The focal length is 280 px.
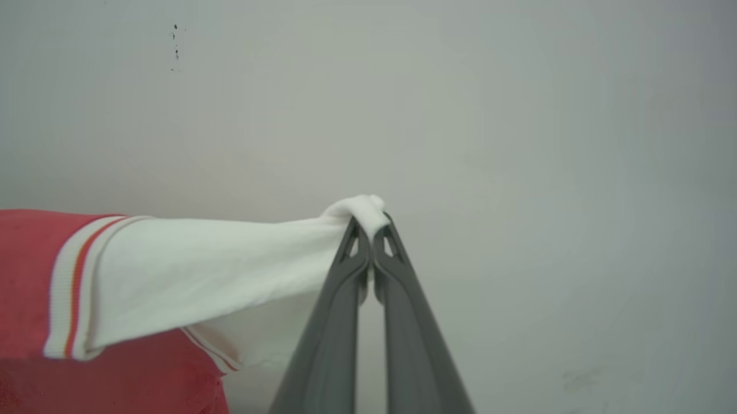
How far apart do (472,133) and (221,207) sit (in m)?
0.333

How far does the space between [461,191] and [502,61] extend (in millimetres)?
157

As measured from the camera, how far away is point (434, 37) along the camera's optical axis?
0.308 metres

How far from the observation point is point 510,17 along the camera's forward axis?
0.987 ft

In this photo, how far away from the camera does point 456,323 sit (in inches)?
16.71

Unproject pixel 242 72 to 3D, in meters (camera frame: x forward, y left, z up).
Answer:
(0.319, 0.142, 0.151)

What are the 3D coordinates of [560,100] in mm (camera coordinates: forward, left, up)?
(326, -228, 123)

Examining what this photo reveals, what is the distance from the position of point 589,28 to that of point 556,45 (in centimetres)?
3.9

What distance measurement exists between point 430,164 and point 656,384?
1.964 ft

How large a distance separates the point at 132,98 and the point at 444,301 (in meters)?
0.484

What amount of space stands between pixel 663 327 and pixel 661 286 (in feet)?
0.298

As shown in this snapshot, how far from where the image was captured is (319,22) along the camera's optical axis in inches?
11.90

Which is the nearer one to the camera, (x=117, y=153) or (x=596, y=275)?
(x=117, y=153)

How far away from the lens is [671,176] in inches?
13.64

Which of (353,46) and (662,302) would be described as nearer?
(353,46)

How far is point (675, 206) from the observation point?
35.9 centimetres

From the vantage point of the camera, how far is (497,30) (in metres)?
0.305

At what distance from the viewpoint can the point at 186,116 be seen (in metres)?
0.334

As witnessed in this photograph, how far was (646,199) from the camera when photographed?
0.359m

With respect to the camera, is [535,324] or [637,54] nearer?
[637,54]

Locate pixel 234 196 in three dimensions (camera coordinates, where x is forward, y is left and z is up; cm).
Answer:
(36.5, 17.3, 1.0)
